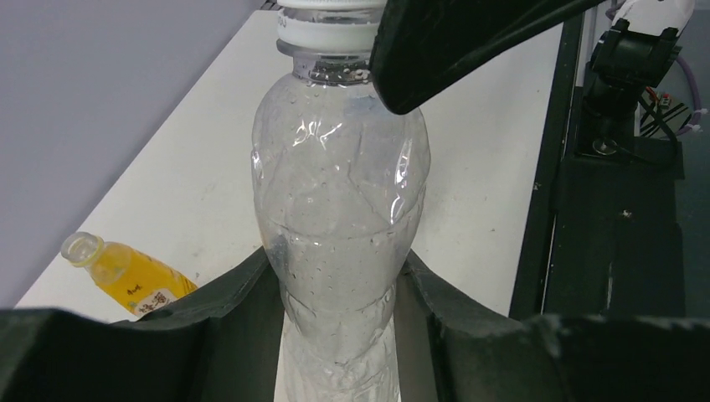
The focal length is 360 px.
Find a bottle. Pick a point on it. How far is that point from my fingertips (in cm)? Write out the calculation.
Where the fingertips would meet: at (340, 246), depth ≈ 14.9 cm
Bottle: at (136, 280), depth ≈ 35.9 cm
Forward = object depth - fingertip depth = 35.9 - 14.9 = 21.0 cm
Right of the fingertips ≈ -21.1 cm
Down from the fingertips ≈ 5.7 cm
Total distance = sqrt(forward^2 + right^2 + down^2) = sqrt(21.0^2 + (-21.1)^2 + 5.7^2) = 30.3 cm
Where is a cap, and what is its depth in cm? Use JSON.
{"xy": [326, 37], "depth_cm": 9.7}
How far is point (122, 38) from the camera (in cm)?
64.0
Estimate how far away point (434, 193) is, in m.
0.53
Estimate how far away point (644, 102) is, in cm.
51.1
